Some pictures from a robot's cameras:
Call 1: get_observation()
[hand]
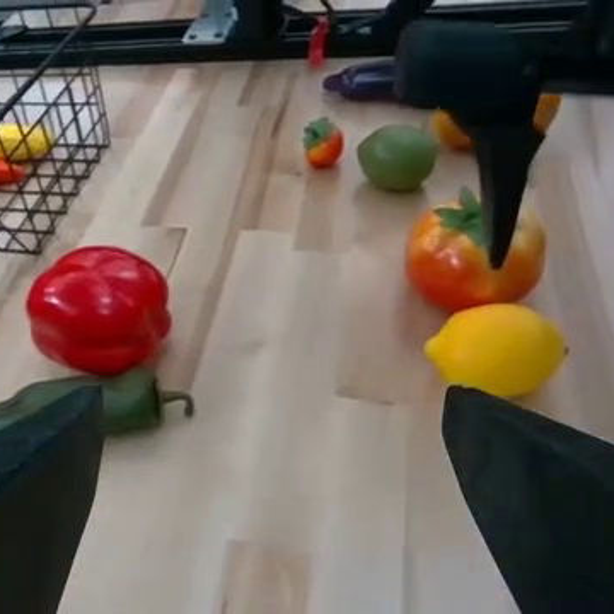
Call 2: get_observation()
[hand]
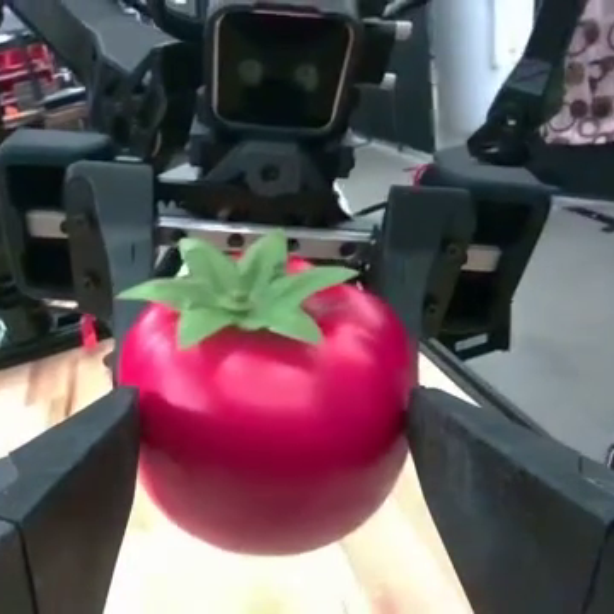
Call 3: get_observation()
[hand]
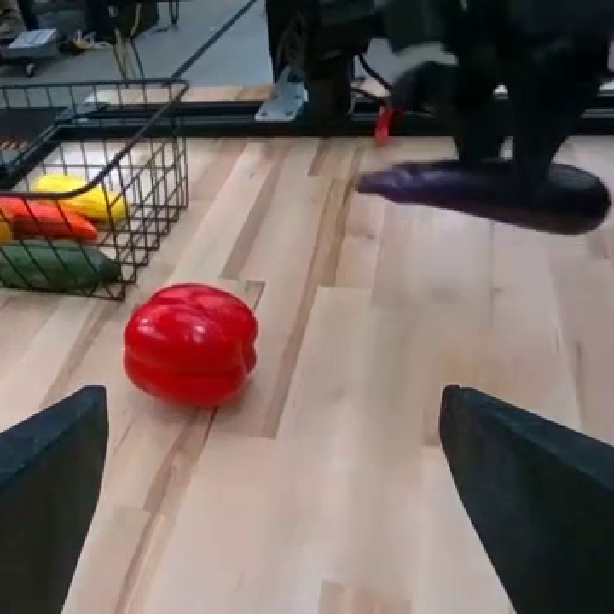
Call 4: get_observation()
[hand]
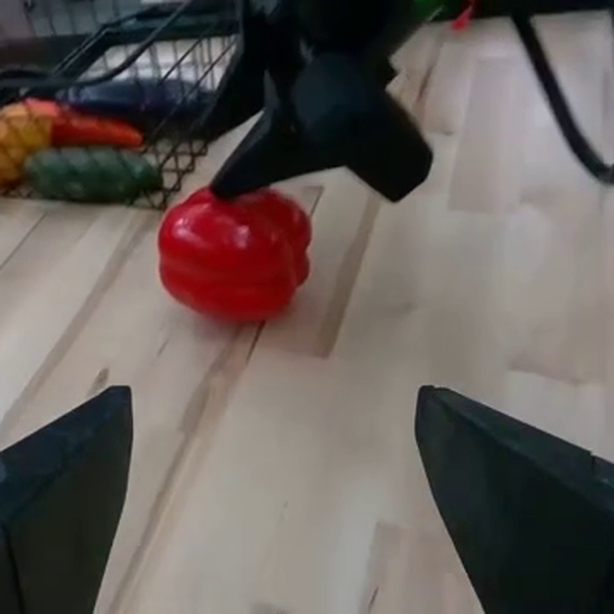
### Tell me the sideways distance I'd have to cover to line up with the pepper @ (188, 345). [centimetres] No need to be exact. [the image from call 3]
Looks like 3 centimeters left.

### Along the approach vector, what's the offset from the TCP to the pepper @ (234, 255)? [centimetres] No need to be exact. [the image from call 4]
19 centimeters in the pointing direction.

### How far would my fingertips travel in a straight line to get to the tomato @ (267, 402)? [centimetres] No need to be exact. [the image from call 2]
approx 1 centimeter

